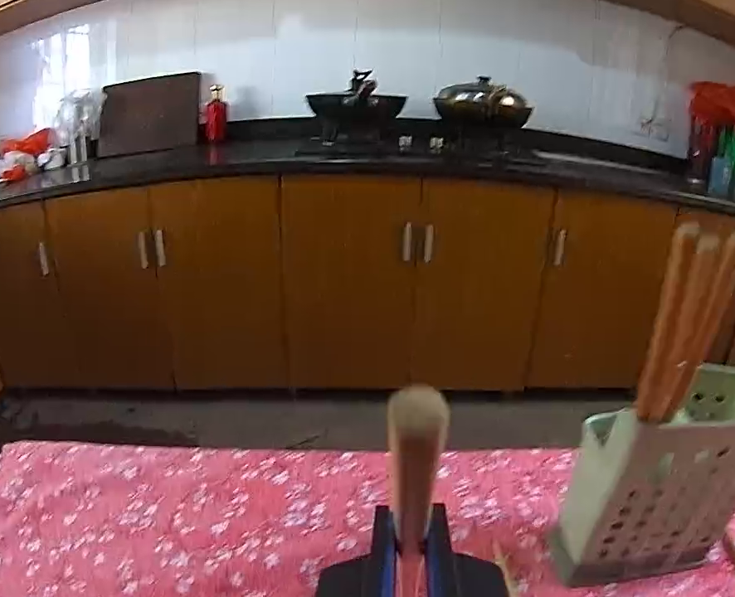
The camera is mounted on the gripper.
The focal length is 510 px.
If I'm looking through this camera, how far away is pixel x=69, y=75? Report lengths in m.
1.75
I'd like the distance from the camera to pixel x=477, y=540. Report lengths in m.
0.32
Could you check which is nearer to the camera, pixel x=279, y=372 or pixel x=64, y=555?
pixel x=64, y=555
Quick sanity check: pixel x=430, y=383 more than 1 metre out from the camera? Yes or no?
yes
How much extra distance from the camera does pixel x=347, y=37 have compared with pixel x=424, y=201? Report lengths in m.
0.35
Pixel x=477, y=540 from pixel x=64, y=555, distance? Report lengths in m.
0.31
